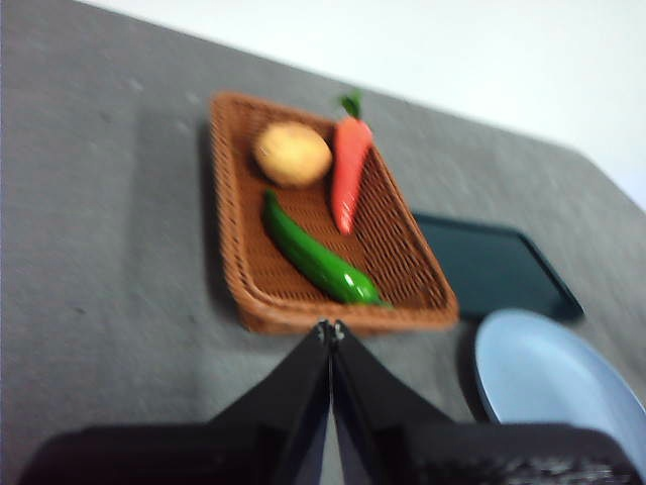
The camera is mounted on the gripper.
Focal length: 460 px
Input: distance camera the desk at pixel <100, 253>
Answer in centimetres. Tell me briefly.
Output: That's 34.1 cm.
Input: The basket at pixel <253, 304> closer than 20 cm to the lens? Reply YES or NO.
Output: NO
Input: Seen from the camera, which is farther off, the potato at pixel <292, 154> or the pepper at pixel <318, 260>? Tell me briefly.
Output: The potato, it's more distant.
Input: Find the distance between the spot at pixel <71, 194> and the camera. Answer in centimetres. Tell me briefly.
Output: 36.8 cm.
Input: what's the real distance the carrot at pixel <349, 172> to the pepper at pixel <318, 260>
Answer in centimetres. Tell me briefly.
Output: About 13.6 cm apart.
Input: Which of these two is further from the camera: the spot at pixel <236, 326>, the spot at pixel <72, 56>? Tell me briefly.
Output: The spot at pixel <72, 56> is more distant.
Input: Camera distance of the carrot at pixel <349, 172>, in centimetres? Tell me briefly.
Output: I'd estimate 48.0 cm.
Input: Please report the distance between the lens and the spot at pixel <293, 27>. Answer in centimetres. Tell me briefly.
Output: Close to 71.5 cm.
